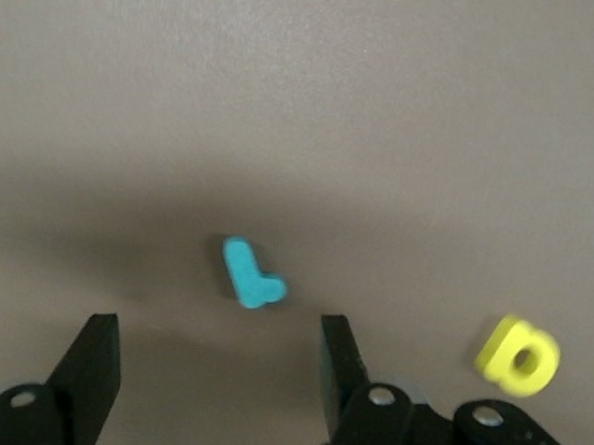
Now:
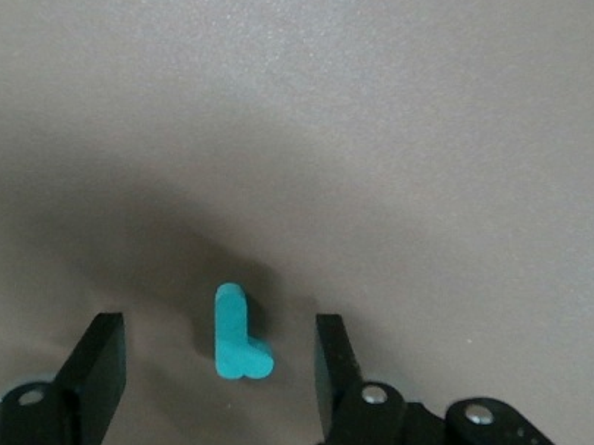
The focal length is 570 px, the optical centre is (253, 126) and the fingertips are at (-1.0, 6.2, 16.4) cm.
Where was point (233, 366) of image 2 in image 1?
[253, 297]
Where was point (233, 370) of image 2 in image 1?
[253, 300]
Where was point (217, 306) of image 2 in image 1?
[228, 254]
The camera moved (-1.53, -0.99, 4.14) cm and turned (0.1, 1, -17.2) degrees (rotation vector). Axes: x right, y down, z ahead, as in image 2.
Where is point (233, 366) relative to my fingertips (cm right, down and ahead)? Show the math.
Same point in image 1: (253, 297)
Lens distortion: small
Without the rotation = (253, 297) rotated by (-0.1, -1, 17.2) degrees = (192, 289)
Disparity in y = 289 − 366 = -77 px
Pixels from centre = 289 − 126 = 163 px
Depth = (focal length × move down − pixels from centre × move ahead) ÷ disparity = (570 × (-0.99) − 163 × 4.14) ÷ (-77) = (-564.3 − 674.82) ÷ (-77) = -1239.12 ÷ (-77) = 16.1 cm
Right of the camera = (x − centre x) × depth ÷ focal length = (233 − 253) × 16.1 ÷ 570 = -0.6 cm
Down from the camera = (y − centre y) × depth ÷ focal length = (366 − 126) × 16.1 ÷ 570 = 6.8 cm
Offset = (right, down, depth) − fingertips = (-0.6, 6.8, 16.1) − (-1.0, 6.2, 16.4) = (0.4, 0.6, -0.3) cm
Between the fingers? yes
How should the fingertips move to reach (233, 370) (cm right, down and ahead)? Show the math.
Same point in image 1: (253, 300)
Lens distortion: small
Without the rotation = (253, 300) rotated by (-0.1, -1, 17.2) degrees = (192, 292)
Disparity in y = 292 − 370 = -78 px
Pixels from centre = 292 − 126 = 166 px
Depth = (focal length × move down − pixels from centre × move ahead) ÷ disparity = (570 × (-0.99) − 166 × 4.14) ÷ (-78) = (-564.3 − 687.24) ÷ (-78) = -1251.54 ÷ (-78) = 16.0 cm
Right of the camera = (x − centre x) × depth ÷ focal length = (233 − 253) × 16.0 ÷ 570 = -0.6 cm
Down from the camera = (y − centre y) × depth ÷ focal length = (370 − 126) × 16.0 ÷ 570 = 6.8 cm
Offset = (right, down, depth) − fingertips = (-0.6, 6.8, 16.0) − (-1.0, 6.2, 16.4) = (0.4, 0.6, -0.4) cm
Between the fingers? yes
